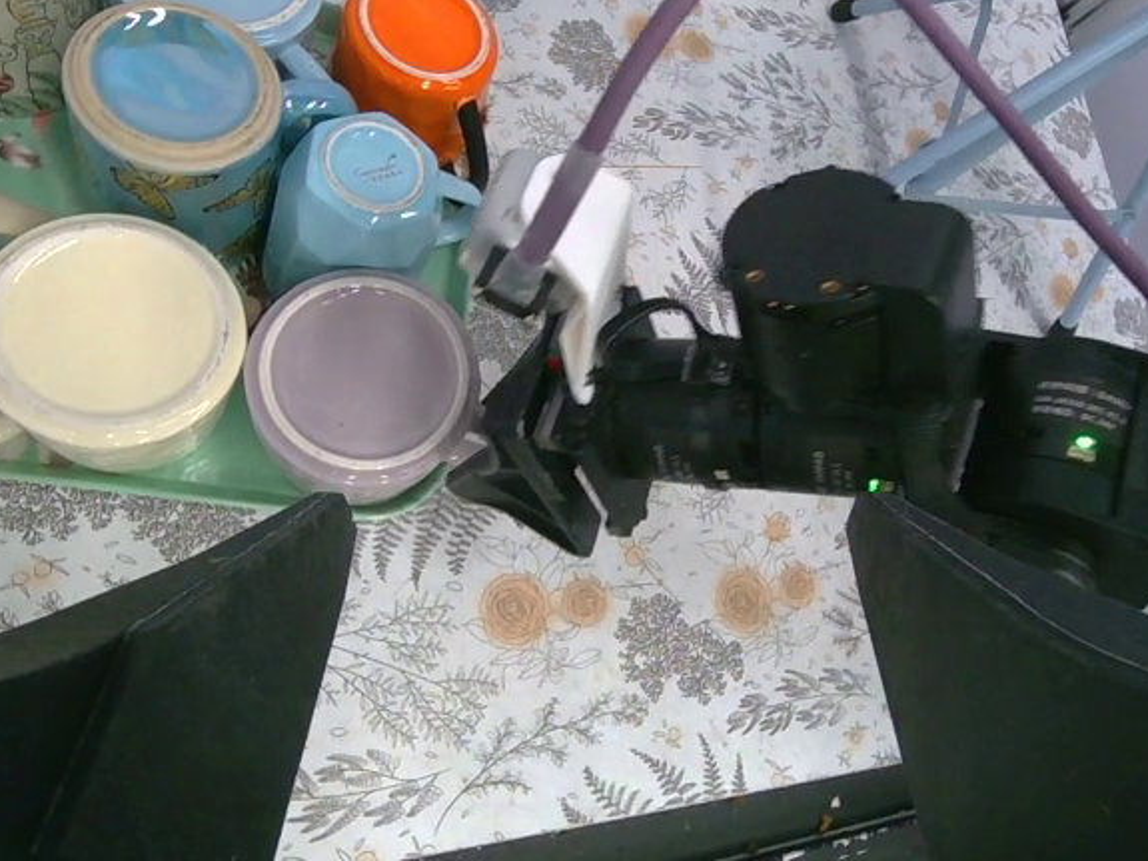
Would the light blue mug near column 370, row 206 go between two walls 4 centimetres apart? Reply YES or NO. NO
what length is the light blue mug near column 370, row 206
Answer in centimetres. 10.0 centimetres
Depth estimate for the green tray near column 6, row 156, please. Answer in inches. 16.8 inches
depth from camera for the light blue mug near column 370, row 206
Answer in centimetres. 37.9 centimetres
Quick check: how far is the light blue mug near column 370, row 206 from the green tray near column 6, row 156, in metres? 0.206 metres
